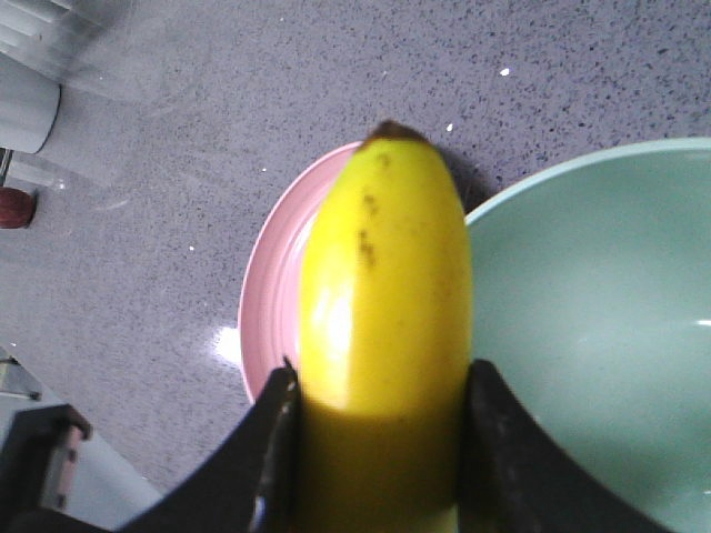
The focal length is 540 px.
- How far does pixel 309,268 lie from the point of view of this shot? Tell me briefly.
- The depth is 0.099 m.
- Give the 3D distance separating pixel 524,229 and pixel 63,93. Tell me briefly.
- 1.048 m
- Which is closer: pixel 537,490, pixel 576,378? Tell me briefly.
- Pixel 537,490, it seems.
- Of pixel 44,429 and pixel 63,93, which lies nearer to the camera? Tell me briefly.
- I'd say pixel 44,429.
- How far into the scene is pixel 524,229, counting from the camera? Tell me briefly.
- Estimated at 0.193 m.
